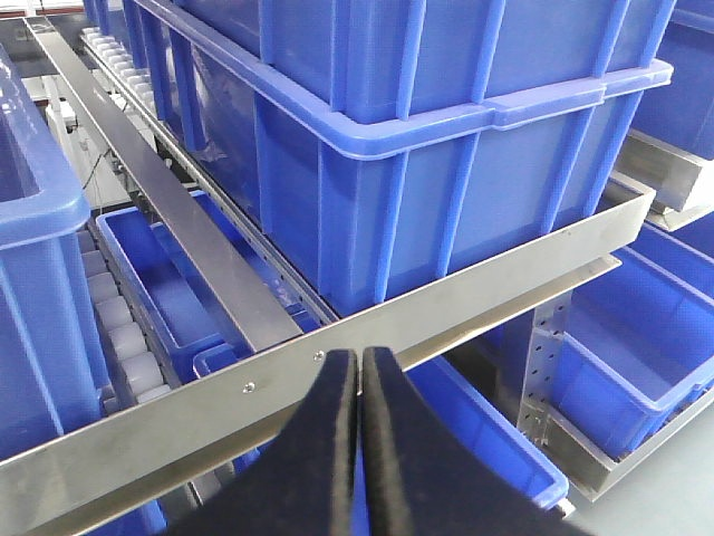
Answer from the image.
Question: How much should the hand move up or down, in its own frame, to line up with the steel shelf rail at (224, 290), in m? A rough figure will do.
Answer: 0.11 meters down

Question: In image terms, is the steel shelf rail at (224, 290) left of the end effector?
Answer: yep

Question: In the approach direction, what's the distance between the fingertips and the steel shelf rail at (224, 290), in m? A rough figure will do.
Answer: 0.30 meters

